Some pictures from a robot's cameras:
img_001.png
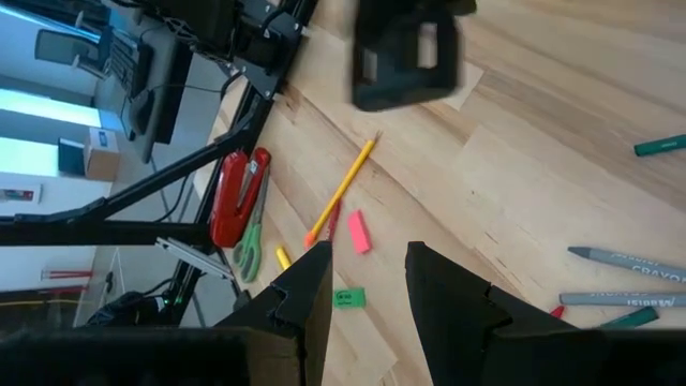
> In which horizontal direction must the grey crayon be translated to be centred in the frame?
left
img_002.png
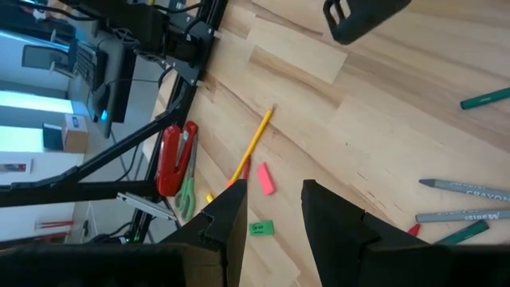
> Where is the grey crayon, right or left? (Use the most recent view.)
right
